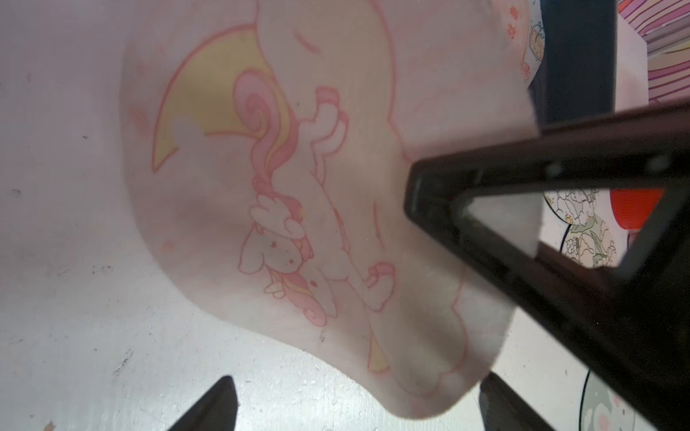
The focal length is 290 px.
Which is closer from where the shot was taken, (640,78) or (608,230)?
(608,230)

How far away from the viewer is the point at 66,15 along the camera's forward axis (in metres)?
0.14

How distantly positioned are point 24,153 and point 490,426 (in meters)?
0.21

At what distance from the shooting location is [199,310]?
0.16m

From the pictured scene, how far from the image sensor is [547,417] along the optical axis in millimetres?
311

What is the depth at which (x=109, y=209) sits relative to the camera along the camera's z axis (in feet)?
0.48

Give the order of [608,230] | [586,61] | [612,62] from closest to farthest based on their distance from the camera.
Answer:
[612,62] < [586,61] < [608,230]

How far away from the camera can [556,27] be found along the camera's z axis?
32.9cm

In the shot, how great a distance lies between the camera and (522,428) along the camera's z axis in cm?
6.9

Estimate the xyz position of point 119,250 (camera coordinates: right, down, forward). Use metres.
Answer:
(-0.112, 0.017, 0.147)

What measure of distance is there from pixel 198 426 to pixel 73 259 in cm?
11.5

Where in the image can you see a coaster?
(298,197)

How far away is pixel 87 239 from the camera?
142 mm

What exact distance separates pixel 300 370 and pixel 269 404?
2.5 cm

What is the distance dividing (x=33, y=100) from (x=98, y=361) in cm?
11.6

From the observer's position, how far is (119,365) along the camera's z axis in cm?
14.4

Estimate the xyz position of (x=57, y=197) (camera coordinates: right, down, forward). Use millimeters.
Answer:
(-132, -7, 138)

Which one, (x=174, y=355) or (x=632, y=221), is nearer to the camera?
(x=174, y=355)
